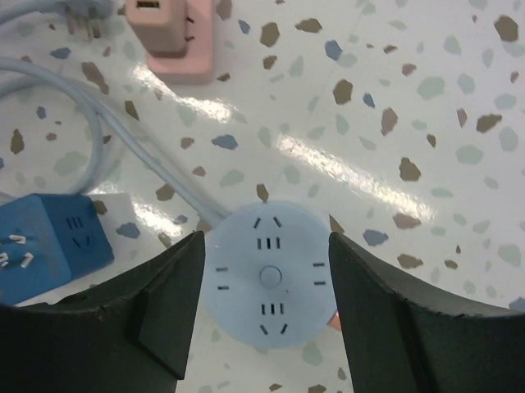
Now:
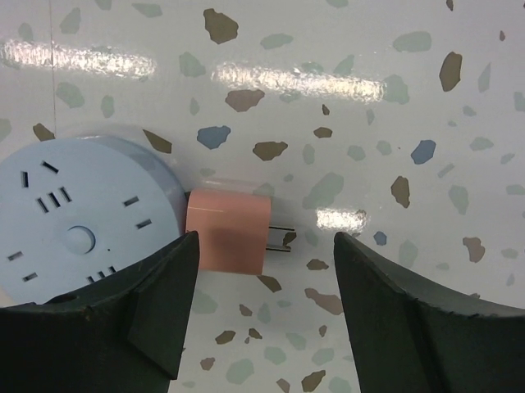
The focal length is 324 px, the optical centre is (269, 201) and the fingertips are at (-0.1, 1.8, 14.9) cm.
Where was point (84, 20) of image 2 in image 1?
[323, 135]
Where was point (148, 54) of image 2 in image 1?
[355, 169]
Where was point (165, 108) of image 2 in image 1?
[350, 207]
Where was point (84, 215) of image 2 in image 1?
[283, 262]
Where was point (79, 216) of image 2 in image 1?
[279, 261]
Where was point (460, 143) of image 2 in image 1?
out of view
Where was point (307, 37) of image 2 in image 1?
[463, 198]
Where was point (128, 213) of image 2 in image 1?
[313, 272]
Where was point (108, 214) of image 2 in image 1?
[299, 267]
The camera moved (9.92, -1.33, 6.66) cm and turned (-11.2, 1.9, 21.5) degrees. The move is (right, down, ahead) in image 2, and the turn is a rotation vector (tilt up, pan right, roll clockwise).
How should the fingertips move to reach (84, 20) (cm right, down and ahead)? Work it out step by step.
In image 1: (323, 135)
Lens distortion: small
Corrected for the turn = (323, 135) rotated by (11.2, -1.9, -21.5) degrees = (274, 53)
Parallax in x = 274 - 84 = 190 px
Pixels from centre = 274 - 269 = 5 px
Depth = (focal length * move right - pixels from centre * move ahead) / parallax = (324 * 9.92 - 5 * 6.66) / 190 = (3214.08 - 33.3) / 190 = 3180.78 / 190 = 16.7 cm
Right of the camera: about -9.7 cm
Down from the camera: about -9.5 cm
Offset = (right, down, depth) - fingertips = (-9.7, -9.5, 16.7) - (-0.1, 1.8, 14.9) = (-9.6, -11.3, 1.8) cm
Between the fingers? no
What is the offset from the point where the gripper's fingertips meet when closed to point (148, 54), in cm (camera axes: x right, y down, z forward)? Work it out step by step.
In image 1: (355, 169)
Lens distortion: small
Corrected for the turn = (355, 169) rotated by (11.2, -1.9, -21.5) degrees = (317, 76)
Parallax in x = 317 - 148 = 169 px
Pixels from centre = 317 - 269 = 48 px
Depth = (focal length * move right - pixels from centre * move ahead) / parallax = (324 * 9.92 - 48 * 6.66) / 169 = (3214.08 - 319.68) / 169 = 2894.4 / 169 = 17.1 cm
Right of the camera = (x - centre x) * depth / focal length = (148 - 269) * 17.1 / 324 = -6.4 cm
Down from the camera = (y - centre y) * depth / focal length = (54 - 201) * 17.1 / 324 = -7.8 cm
Offset = (right, down, depth) - fingertips = (-6.4, -7.8, 17.1) - (-0.1, 1.8, 14.9) = (-6.3, -9.6, 2.2) cm
Between the fingers? no
